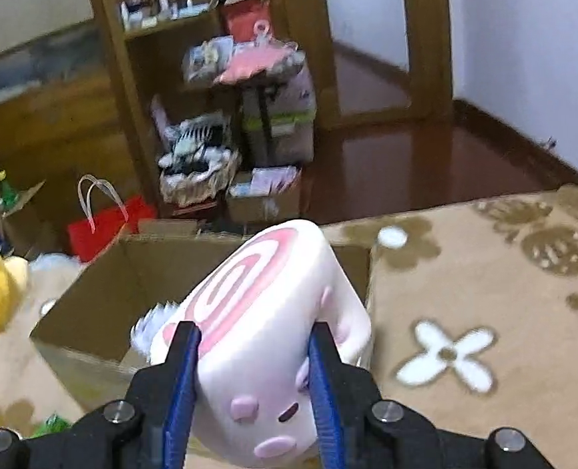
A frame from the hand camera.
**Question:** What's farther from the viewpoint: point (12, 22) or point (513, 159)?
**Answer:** point (513, 159)

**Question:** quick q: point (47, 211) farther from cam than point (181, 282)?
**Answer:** yes

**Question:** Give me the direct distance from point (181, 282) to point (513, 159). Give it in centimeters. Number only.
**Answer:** 174

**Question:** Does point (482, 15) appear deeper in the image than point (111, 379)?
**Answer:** yes

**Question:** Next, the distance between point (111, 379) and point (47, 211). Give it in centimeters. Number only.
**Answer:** 137

